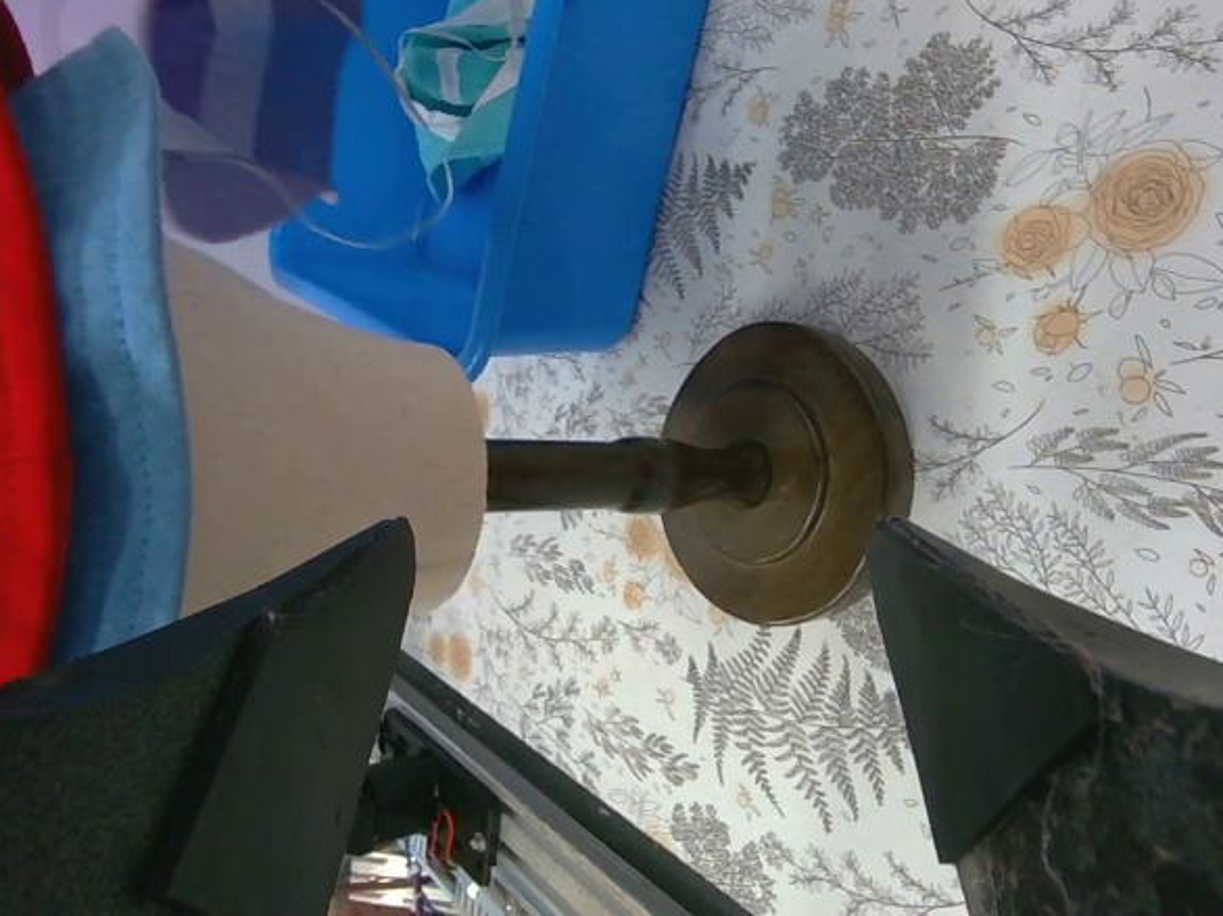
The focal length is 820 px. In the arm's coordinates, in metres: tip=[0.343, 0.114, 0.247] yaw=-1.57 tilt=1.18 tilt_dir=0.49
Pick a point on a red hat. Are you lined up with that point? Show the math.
Red hat: at (19, 416)
Spot straight below the gripper: (1125, 510)
Gap right in the image ≈ -0.052 m
Gap up in the image ≈ 0.018 m
Image right, in the arm's axes = (cos(yaw), sin(yaw)) = (cos(-1.57), sin(-1.57)) = (0.001, -1.000)
Image up, in the arm's axes = (-sin(yaw), cos(yaw)) = (1.000, 0.001)
Move = gap right × image right + gap up × image up = -0.052 × (0.001, -1.000) + 0.018 × (1.000, 0.001) = (0.018, 0.052) m
Goal = tip + move = (0.343, 0.114) + (0.018, 0.052) = (0.361, 0.166) m
Distance to move = √(0.018² + 0.052²) = 0.055 m
Lined up (within 0.02 m)? 0.055 ≥ 0.02, so no
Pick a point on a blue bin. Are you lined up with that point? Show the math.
Blue bin: at (535, 259)
Spot straight below the gripper: (1125, 510)
Gap right in the image ≈ -0.250 m
Gap up in the image ≈ 0.132 m
Image right, in the arm's axes = (cos(yaw), sin(yaw)) = (cos(-1.57), sin(-1.57)) = (0.001, -1.000)
Image up, in the arm's axes = (-sin(yaw), cos(yaw)) = (1.000, 0.001)
Move = gap right × image right + gap up × image up = -0.250 × (0.001, -1.000) + 0.132 × (1.000, 0.001) = (0.132, 0.250) m
Goal = tip + move = (0.343, 0.114) + (0.132, 0.250) = (0.475, 0.364) m
Distance to move = √(0.132² + 0.250²) = 0.283 m
Lined up (within 0.02 m)? 0.283 ≥ 0.02, so no
